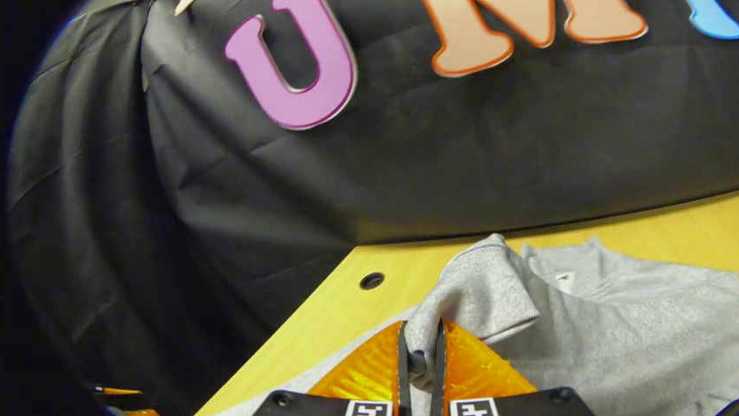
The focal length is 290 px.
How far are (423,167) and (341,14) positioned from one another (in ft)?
1.02

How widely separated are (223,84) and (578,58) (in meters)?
0.56

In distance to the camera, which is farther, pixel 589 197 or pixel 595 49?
pixel 589 197

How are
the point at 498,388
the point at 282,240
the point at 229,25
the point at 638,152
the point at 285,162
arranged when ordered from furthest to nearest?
1. the point at 282,240
2. the point at 285,162
3. the point at 229,25
4. the point at 638,152
5. the point at 498,388

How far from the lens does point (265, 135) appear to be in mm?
474

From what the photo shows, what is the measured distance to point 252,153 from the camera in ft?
1.65

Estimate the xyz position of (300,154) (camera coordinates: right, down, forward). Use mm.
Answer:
(-132, -111, 505)

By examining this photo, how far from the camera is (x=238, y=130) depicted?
0.46 meters

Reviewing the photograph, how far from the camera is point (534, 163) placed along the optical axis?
0.36 metres

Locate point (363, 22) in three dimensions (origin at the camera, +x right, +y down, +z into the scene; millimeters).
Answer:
(-25, -307, 331)

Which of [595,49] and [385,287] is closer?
[595,49]

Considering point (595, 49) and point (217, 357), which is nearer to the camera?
point (595, 49)

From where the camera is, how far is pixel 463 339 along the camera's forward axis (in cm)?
11.1

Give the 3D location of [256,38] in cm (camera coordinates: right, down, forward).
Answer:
(-20.4, -30.7, 35.5)

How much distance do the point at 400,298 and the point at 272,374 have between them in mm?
264

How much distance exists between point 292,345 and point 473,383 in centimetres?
43.1

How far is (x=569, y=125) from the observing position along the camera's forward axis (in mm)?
305

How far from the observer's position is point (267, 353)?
423 mm

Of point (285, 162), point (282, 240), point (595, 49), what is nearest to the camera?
point (595, 49)

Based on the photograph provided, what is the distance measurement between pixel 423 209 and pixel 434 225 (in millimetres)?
41

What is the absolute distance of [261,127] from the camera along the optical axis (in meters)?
0.46

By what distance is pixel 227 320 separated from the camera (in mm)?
850

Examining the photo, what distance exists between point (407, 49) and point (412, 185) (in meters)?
0.25
